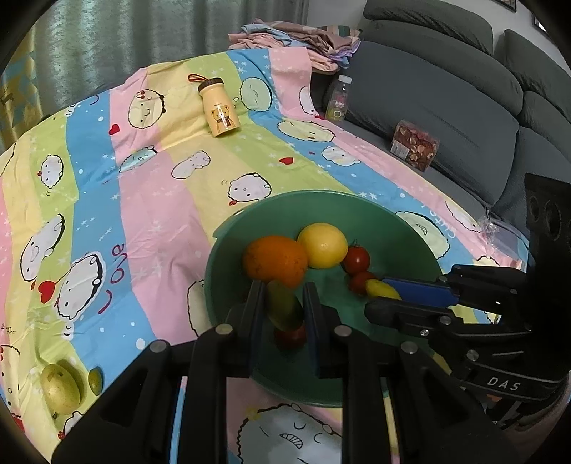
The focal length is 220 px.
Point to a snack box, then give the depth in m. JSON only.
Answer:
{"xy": [414, 150], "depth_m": 0.476}

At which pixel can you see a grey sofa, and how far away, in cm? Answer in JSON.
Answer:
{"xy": [446, 89], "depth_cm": 41.9}

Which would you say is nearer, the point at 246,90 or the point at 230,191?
the point at 230,191

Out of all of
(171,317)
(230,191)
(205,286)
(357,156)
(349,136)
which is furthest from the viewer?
(349,136)

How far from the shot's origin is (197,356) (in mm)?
62

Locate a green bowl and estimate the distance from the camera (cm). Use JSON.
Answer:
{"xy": [393, 228], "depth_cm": 21.9}

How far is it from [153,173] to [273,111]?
1.287 feet

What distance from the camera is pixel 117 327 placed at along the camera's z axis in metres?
0.17

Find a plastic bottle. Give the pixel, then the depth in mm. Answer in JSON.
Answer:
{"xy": [339, 102], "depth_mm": 577}

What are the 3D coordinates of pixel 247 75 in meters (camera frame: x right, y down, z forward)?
(-0.107, -0.431, 0.477)

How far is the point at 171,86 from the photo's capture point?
37.7cm

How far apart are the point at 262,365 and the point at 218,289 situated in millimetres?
72

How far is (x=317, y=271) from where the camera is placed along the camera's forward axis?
0.25m

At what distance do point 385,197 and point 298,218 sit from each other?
0.21 metres

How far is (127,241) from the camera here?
0.799ft

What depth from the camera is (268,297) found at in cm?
11.4

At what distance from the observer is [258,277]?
19.4cm

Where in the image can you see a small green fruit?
(95, 380)

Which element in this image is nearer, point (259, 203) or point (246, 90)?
point (259, 203)

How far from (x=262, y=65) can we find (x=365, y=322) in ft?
2.13

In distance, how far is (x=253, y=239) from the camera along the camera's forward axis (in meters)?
0.21

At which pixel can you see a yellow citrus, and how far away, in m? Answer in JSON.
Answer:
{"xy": [323, 245], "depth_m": 0.226}

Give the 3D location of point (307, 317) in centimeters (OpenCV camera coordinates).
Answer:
(1.0, 3.9, 9.6)
